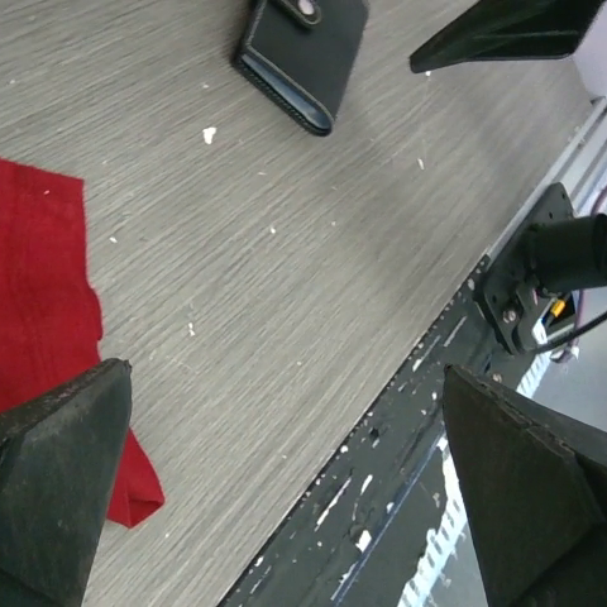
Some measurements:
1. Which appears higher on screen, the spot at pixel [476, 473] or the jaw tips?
The jaw tips are higher in the 2D image.
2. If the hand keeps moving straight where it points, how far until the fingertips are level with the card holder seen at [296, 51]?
Counting only the direction the gripper points, the card holder seen at [296, 51] is ahead of the jaw tips by 23.4cm.
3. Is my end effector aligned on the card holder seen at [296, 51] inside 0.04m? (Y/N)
Y.
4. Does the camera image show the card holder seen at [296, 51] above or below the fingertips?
The card holder seen at [296, 51] appears above the fingertips in the camera image.
